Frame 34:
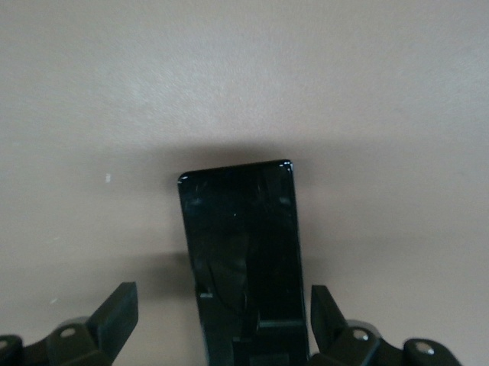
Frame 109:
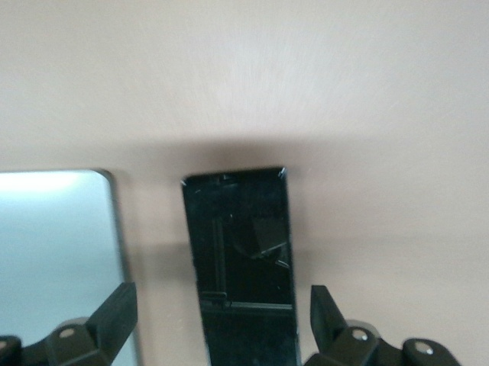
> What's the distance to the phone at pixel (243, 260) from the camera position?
20.3 centimeters
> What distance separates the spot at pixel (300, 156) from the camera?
20.3 centimeters
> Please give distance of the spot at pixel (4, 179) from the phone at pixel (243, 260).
18.4 centimeters
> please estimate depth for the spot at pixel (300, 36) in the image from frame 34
17.7 centimeters
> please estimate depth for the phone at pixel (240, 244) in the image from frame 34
18.3 centimeters
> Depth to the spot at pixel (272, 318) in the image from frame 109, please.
20.9 centimeters
